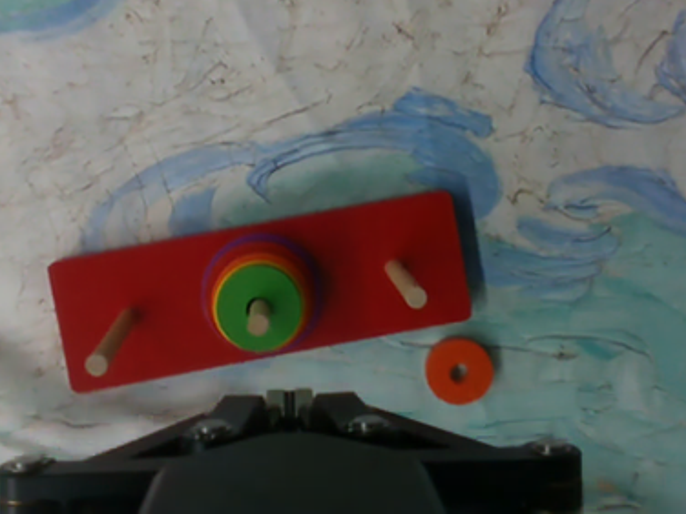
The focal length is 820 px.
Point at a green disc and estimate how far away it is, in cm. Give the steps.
Pixel: (259, 283)
Edge pixels: (216, 308), (303, 308)
Size in pixels = 303 − 216 = 87 px
Actual size ≈ 3.5 cm
Distance from the camera = focal length × actual size / size in pixels = 820 × 3.5 / 87 = 33.0 cm
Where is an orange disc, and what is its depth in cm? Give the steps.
Pixel: (458, 365)
Edge pixels: (426, 371), (493, 371)
Size in pixels = 493 − 426 = 67 px
Actual size ≈ 3.0 cm
Distance from the camera = focal length × actual size / size in pixels = 820 × 3.0 / 67 = 36.7 cm
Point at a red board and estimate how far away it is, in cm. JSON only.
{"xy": [143, 277], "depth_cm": 35.8}
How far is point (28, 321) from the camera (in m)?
0.367
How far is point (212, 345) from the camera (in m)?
0.360
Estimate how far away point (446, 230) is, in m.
0.360
